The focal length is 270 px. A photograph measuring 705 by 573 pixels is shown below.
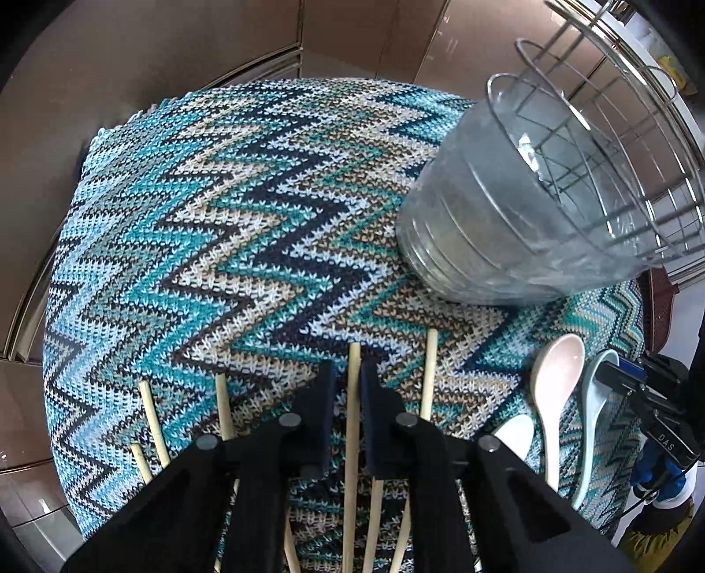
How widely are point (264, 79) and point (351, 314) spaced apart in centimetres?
36.2

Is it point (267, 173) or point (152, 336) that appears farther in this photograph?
point (267, 173)

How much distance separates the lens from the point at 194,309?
0.396 feet

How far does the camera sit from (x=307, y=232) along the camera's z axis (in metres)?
0.14

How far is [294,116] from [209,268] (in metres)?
0.12

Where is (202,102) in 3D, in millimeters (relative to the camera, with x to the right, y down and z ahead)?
(-118, -157, 151)

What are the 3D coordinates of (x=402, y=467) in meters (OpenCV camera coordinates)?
(0.015, 0.047, 0.063)

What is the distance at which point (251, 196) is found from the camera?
5.46 inches

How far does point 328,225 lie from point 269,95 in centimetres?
12.9

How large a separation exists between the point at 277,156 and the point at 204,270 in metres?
0.08

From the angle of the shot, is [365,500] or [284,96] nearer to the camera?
[365,500]

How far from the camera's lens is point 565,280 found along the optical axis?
0.271ft

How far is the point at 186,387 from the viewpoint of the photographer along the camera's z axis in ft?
0.37

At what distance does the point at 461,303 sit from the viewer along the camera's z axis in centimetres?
14.4

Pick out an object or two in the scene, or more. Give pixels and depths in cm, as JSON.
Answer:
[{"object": "zigzag-clothed table", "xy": [211, 211], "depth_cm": 13.3}]

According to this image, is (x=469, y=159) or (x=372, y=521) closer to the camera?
(x=469, y=159)

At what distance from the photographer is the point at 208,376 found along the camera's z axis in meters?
0.12

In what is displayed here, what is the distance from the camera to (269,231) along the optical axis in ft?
0.45
